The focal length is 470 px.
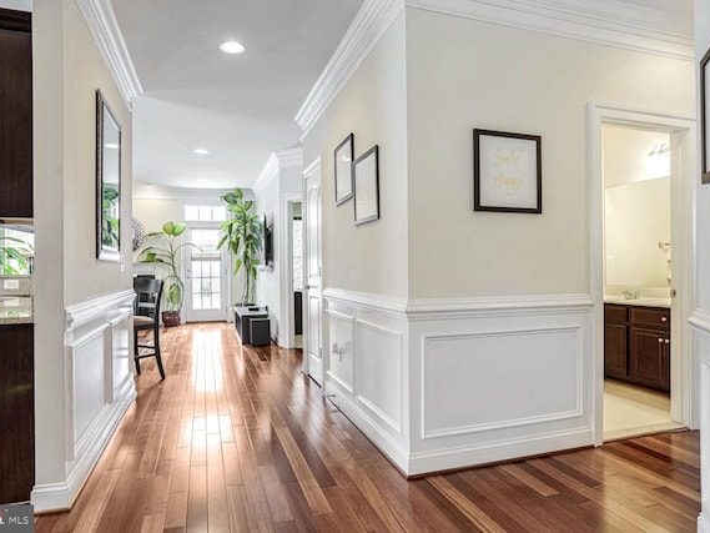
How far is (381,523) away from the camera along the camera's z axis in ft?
6.50

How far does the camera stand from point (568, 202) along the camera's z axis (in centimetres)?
277

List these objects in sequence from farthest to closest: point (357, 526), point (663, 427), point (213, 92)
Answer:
point (213, 92) > point (663, 427) > point (357, 526)

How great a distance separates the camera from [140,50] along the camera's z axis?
10.6 feet

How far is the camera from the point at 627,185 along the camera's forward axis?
15.3 ft

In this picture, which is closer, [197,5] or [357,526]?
[357,526]

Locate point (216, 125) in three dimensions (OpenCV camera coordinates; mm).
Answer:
(-1495, -1521, 4990)

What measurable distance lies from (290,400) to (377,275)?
5.19ft

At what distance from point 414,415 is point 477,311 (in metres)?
0.65

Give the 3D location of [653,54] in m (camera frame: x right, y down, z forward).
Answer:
(1.88, -1.34, 2.97)

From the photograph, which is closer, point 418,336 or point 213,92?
point 418,336

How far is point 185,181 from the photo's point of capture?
8252 mm

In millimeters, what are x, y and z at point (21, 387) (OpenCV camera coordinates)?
(-1545, 561, 2129)

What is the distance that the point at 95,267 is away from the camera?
9.00ft

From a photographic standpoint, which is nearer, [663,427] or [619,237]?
[663,427]

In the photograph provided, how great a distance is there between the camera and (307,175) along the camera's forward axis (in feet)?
15.7

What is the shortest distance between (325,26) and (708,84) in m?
2.14

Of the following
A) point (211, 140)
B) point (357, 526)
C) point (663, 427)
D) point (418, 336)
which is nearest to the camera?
point (357, 526)

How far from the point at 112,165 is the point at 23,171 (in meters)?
0.99

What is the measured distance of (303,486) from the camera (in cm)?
232

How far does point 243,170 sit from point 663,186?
18.1 ft

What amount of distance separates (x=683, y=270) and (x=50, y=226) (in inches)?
148

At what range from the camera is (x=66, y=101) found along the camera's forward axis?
2183 mm
